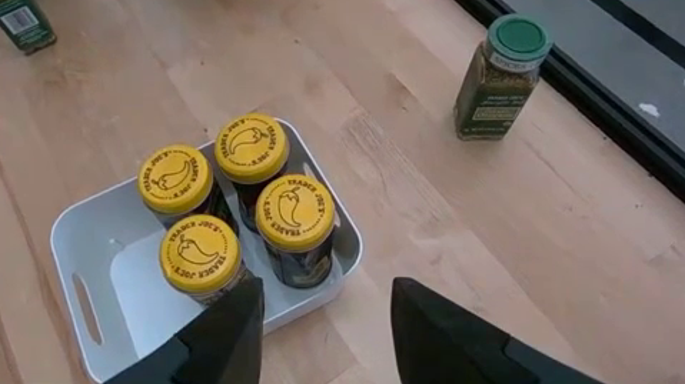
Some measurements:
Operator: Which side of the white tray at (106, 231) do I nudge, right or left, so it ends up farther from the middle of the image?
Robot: Right.
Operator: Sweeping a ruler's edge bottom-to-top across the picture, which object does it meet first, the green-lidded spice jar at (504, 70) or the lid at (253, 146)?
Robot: The lid.
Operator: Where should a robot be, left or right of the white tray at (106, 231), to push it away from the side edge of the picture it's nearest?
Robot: Left.
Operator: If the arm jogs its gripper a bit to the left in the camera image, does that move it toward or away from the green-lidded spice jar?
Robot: Away from.
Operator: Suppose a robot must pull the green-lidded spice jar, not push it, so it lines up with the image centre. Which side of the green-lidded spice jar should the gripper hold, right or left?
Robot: Left.
